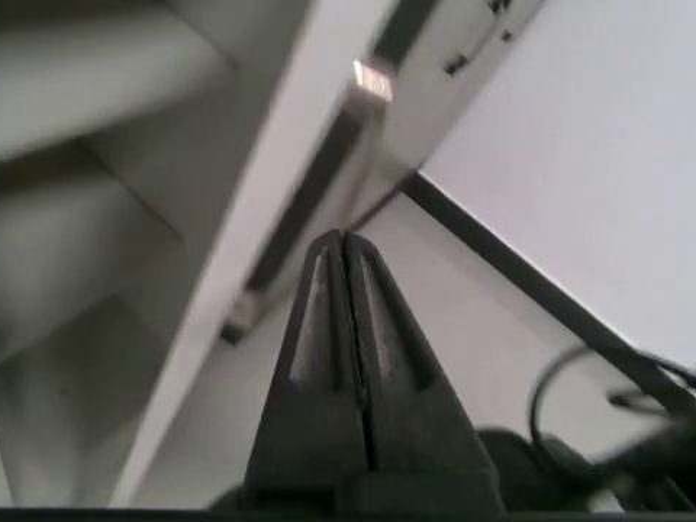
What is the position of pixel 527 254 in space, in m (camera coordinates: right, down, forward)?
(0.374, -0.014, 1.025)

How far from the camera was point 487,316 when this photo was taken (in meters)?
1.00

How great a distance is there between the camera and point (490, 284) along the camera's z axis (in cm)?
105.7

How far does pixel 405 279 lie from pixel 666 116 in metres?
0.51

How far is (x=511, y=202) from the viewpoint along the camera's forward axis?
0.99m

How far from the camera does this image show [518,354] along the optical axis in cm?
97.9

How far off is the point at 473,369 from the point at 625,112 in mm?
517

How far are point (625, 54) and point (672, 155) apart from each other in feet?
0.61

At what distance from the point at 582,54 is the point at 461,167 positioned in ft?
0.94

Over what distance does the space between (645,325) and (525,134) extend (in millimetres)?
449

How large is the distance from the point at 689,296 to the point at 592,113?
0.39 metres

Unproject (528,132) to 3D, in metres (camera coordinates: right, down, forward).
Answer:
(0.338, -0.243, 0.921)

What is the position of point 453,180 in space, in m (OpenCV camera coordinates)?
(0.222, -0.173, 1.034)

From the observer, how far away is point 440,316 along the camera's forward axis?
0.94 metres

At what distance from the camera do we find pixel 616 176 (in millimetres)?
884

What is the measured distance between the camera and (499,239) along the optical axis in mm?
1040

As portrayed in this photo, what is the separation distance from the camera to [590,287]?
0.99m

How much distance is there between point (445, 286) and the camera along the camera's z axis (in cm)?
99.3
